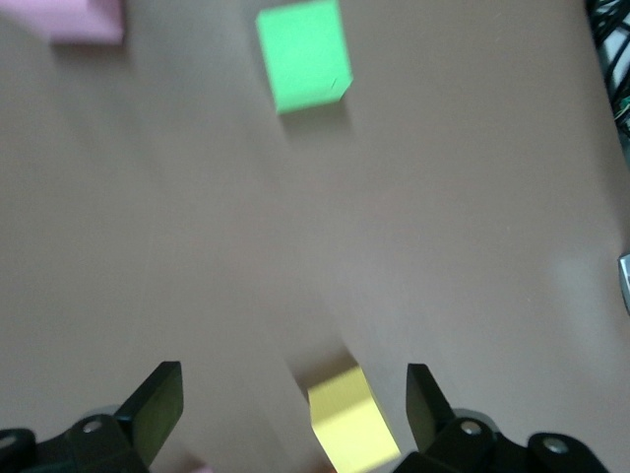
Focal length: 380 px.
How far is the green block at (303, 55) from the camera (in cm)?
29.2
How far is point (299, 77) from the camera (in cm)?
28.8
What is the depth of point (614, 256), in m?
0.40
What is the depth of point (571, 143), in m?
0.38
